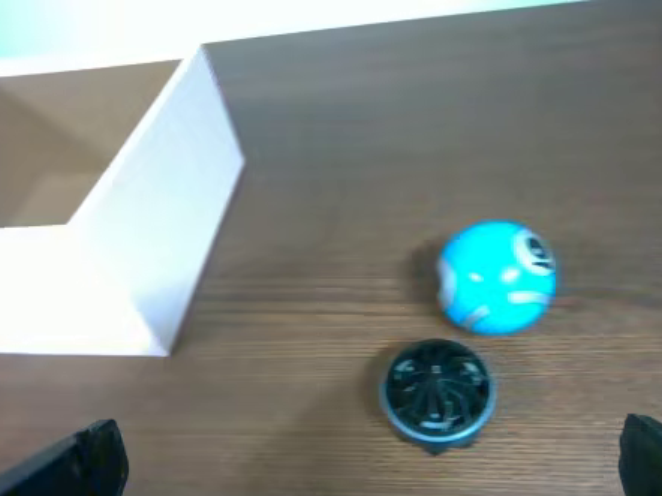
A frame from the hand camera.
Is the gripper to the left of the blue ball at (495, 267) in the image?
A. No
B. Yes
B
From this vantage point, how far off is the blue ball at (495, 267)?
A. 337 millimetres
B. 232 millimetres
B
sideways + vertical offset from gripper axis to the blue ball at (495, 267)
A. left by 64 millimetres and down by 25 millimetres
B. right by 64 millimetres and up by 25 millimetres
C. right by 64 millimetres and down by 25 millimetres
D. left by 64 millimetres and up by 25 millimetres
C
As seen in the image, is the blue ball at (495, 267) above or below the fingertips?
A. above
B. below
A
